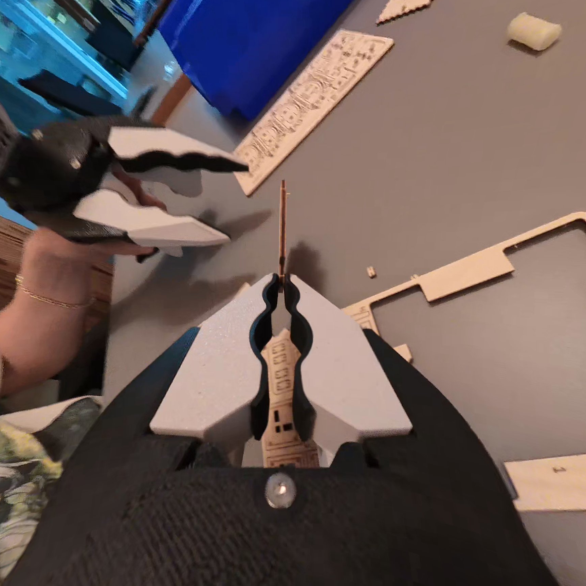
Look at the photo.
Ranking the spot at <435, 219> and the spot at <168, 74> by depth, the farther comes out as the spot at <168, 74>.
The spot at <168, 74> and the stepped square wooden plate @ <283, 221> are 27.2 inches apart.
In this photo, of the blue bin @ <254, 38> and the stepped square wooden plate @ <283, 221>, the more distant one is the blue bin.
